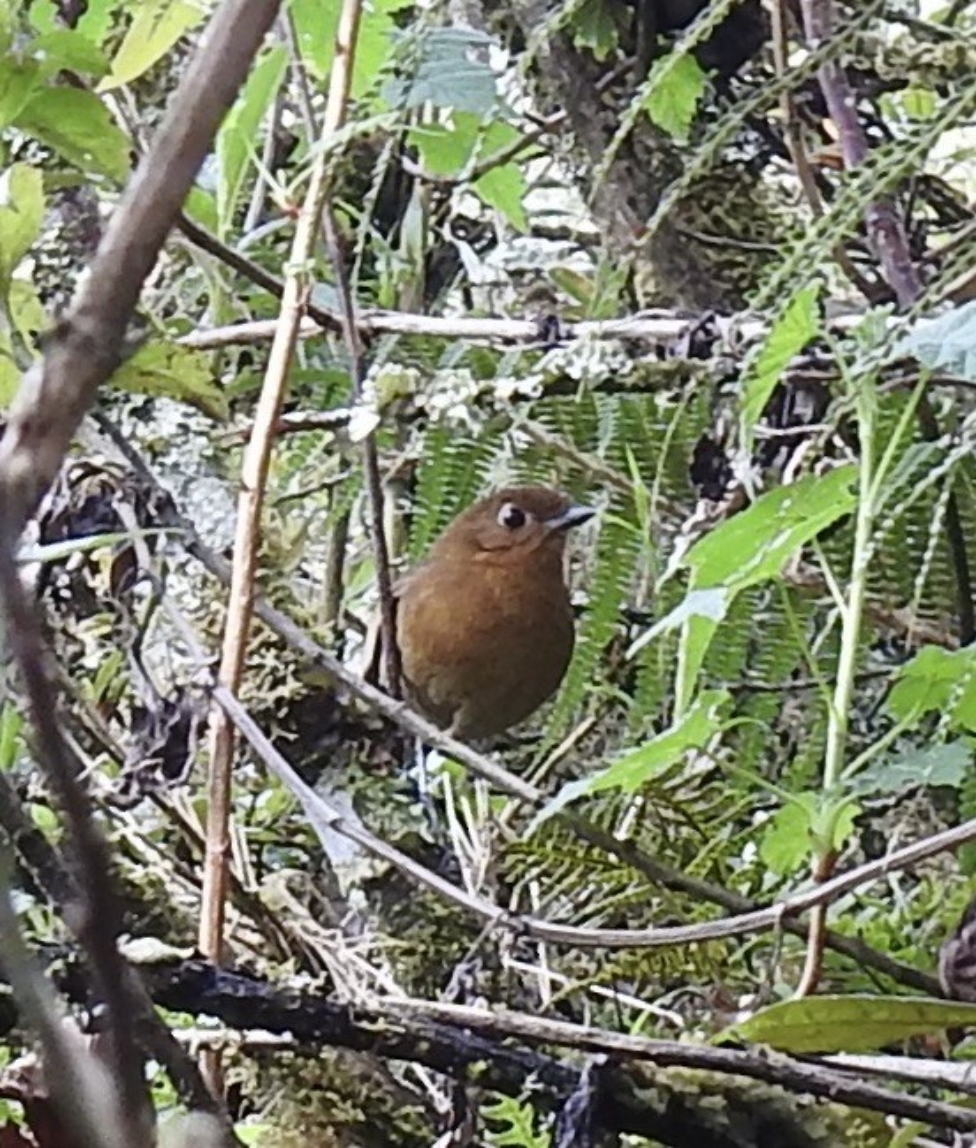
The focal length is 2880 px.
Camera-to-serrated leaf located at (648, 756) range (inches)? Leave out the unit.
31.1

What depth would a depth sensor at the camera report for the branch located at (513, 784) (inches)? Leave out the unit.
36.2

I want to know how far the surface at (457, 476) is from the camera. [inches] Leave out the unit.
45.7

How far is the surface at (186, 142) from me, looking through this camera (inches)? Leave out the unit.
18.6

what depth is the surface at (536, 524) at
[inches] Leave out the unit.
49.8

How far do you reckon the serrated leaf located at (648, 756) is from the surface at (457, 476) (inches)? Leave out the unit.
15.1

Looking at this photo, what's the depth of the surface at (494, 168) (inches)? Leave out the unit.
46.4

How far is the surface at (494, 168) away from the branch located at (513, 784) (inches)? Leave out the unit.
13.7

